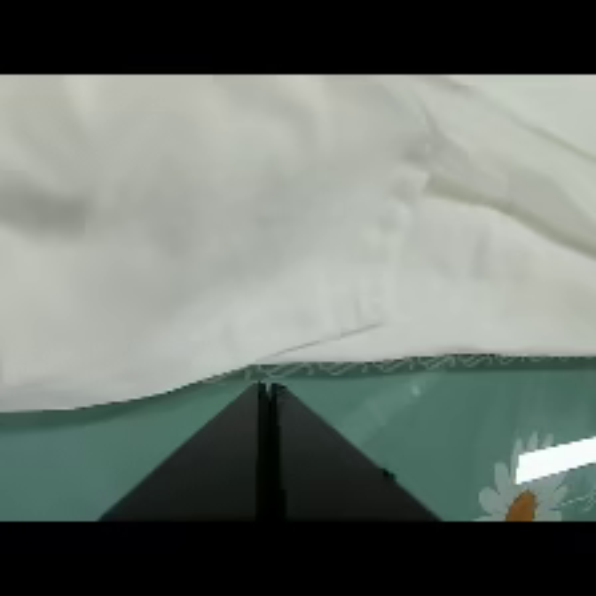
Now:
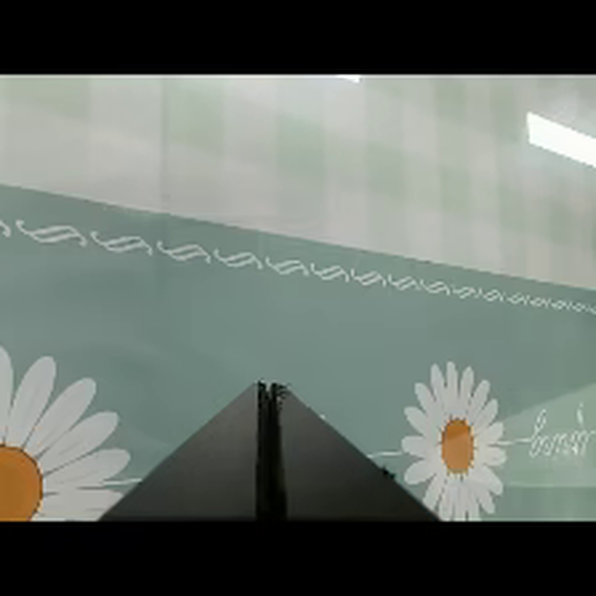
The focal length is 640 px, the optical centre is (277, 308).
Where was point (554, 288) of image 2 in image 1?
out of view
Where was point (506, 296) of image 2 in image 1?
out of view
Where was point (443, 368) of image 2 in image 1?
[525, 439]
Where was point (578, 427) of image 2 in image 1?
out of view
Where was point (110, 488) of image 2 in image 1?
out of view
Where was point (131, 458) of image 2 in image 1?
out of view
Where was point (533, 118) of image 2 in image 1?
out of view
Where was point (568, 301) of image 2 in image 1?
out of view
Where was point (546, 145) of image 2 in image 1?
out of view
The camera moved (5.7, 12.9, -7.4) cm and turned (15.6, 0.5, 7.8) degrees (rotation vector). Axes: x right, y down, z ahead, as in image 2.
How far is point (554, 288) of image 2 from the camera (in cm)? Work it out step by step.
In image 1: out of view, so can't triangulate
Estimated depth ≈ 56.2 cm
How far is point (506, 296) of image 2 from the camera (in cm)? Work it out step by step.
In image 1: out of view, so can't triangulate
Estimated depth ≈ 51.5 cm
